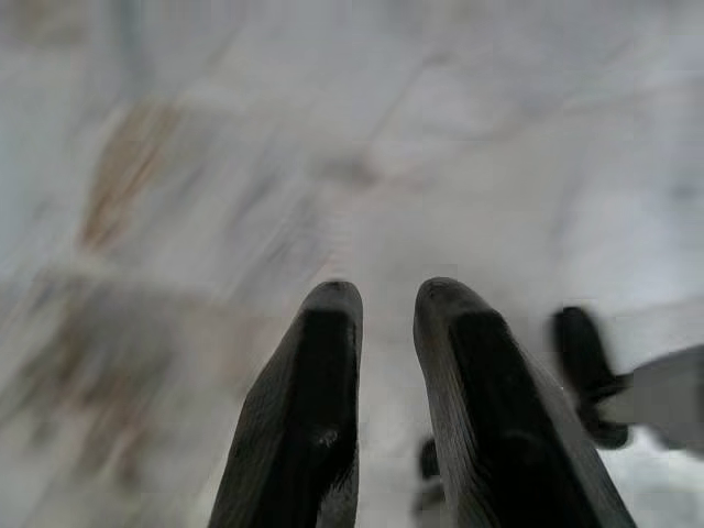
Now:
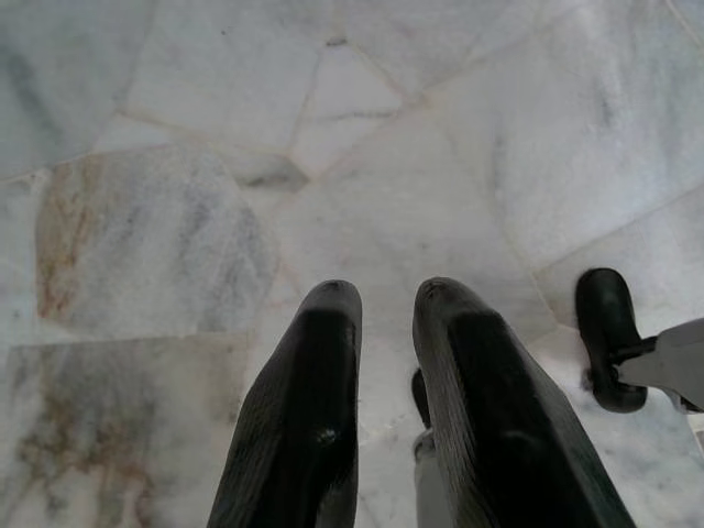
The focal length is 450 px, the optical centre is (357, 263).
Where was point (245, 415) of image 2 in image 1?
on the gripper
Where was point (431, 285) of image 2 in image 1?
on the gripper
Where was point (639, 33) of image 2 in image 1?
out of view
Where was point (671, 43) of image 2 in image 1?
out of view
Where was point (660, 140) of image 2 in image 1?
out of view
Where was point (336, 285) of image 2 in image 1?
on the gripper
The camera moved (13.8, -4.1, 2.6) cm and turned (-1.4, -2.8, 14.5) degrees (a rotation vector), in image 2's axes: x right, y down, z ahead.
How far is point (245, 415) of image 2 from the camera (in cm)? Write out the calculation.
Match in image 1: it moves with the camera, so can't triangulate
Depth ≈ 6.5 cm
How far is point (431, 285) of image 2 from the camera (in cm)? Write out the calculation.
Match in image 1: it moves with the camera, so can't triangulate
Depth ≈ 9.6 cm
